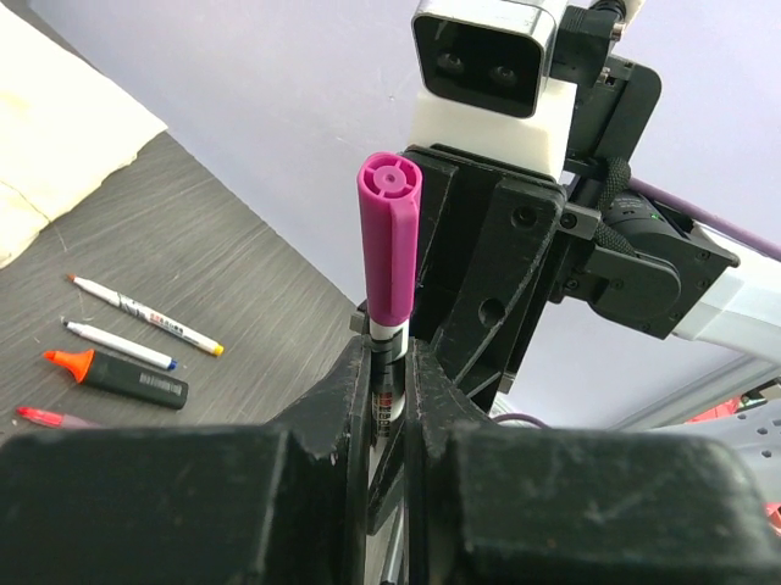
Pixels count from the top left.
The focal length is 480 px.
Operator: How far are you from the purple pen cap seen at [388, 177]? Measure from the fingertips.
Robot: Something like 7.2 centimeters.
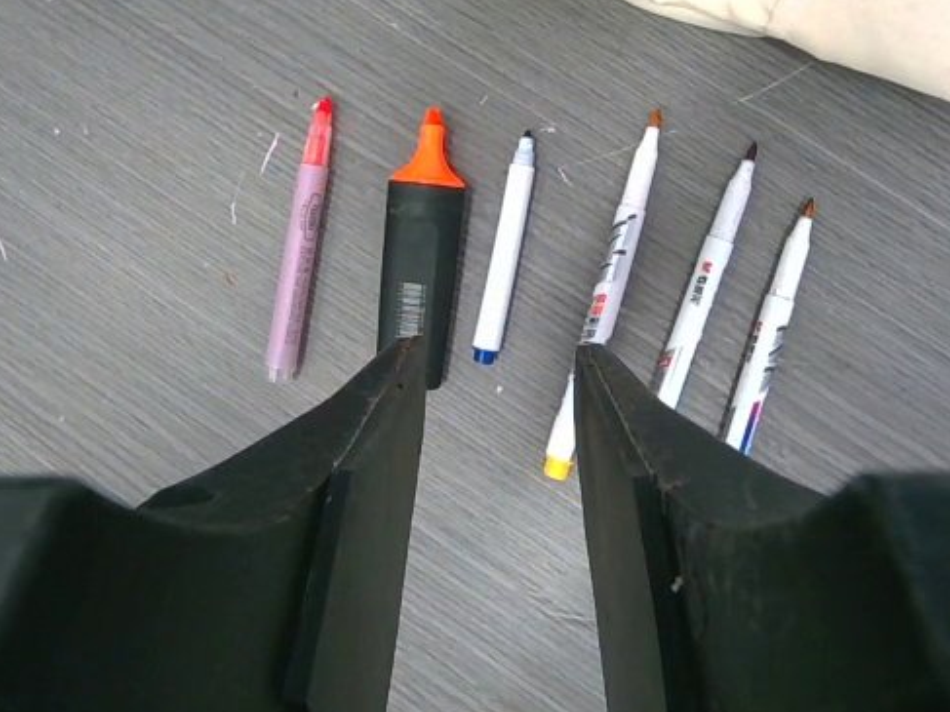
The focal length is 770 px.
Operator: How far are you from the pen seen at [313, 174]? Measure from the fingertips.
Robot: Something like 15.2 centimeters.
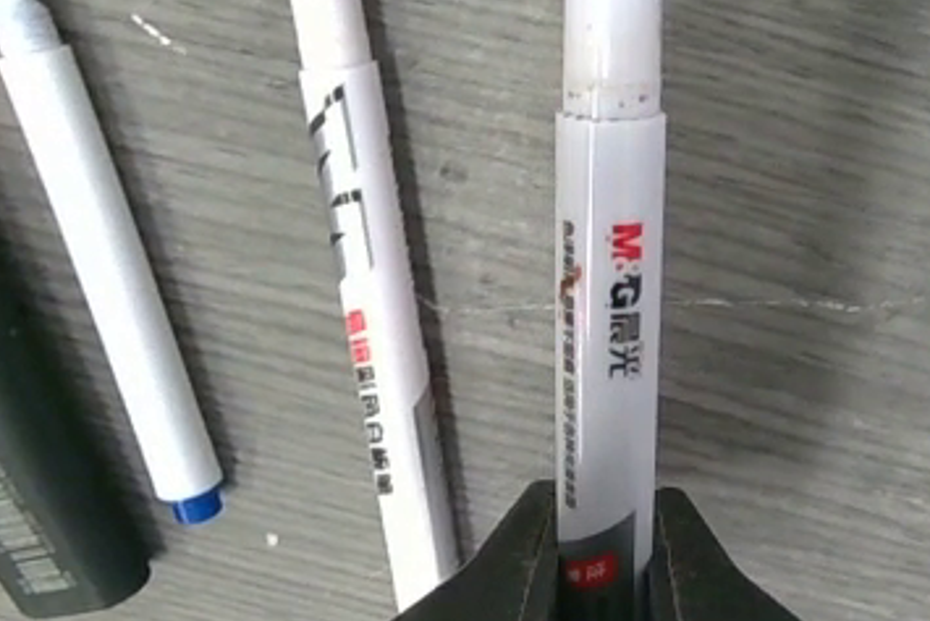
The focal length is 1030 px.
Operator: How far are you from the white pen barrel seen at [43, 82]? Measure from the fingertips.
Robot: Something like 9.4 centimeters.
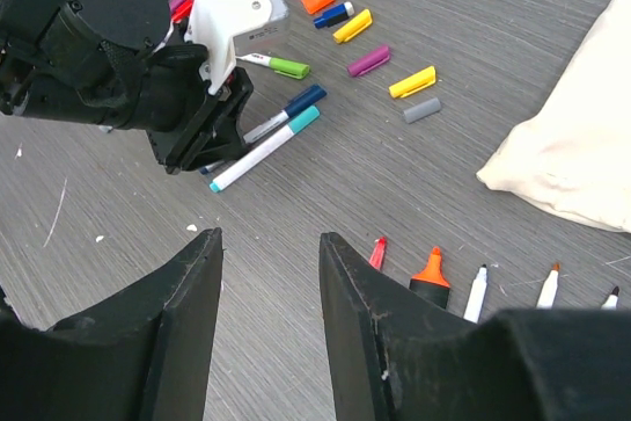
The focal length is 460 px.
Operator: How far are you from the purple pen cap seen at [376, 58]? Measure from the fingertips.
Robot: Something like 31.4 centimeters.
